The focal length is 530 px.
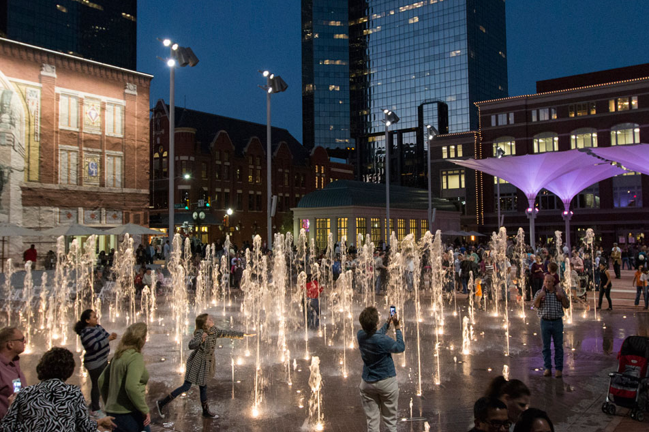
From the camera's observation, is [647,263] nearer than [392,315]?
No

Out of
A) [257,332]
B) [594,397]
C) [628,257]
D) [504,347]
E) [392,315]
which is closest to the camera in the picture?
[392,315]

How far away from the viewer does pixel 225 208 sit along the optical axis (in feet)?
195

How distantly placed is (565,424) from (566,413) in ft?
1.59

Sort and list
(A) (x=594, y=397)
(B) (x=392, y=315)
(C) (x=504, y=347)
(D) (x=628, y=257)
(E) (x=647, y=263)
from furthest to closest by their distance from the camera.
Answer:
(D) (x=628, y=257) → (E) (x=647, y=263) → (C) (x=504, y=347) → (A) (x=594, y=397) → (B) (x=392, y=315)

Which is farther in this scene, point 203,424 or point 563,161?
point 563,161

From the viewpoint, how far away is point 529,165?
104 feet

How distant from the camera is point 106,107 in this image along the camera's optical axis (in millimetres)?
37151

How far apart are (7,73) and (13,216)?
864 cm

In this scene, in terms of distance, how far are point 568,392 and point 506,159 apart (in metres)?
26.3

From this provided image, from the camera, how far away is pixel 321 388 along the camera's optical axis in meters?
8.74

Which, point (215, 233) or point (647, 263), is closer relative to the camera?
point (647, 263)

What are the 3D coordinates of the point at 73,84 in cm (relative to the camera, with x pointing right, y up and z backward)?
(-1665, 880, -3547)

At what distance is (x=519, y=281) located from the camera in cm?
2083

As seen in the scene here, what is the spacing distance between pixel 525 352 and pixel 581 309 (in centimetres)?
711

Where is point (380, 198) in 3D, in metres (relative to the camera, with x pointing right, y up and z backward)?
(4.93, 1.53, -45.89)

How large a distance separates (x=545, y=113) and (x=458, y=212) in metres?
15.7

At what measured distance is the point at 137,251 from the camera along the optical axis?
34565mm

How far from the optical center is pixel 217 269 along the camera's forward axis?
1192 inches

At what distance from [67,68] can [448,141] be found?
48.7 meters

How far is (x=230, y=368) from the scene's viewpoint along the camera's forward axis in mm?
10228

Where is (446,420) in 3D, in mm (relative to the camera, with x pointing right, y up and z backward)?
(1635, -2718, -7076)

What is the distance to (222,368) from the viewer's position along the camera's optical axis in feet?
33.9
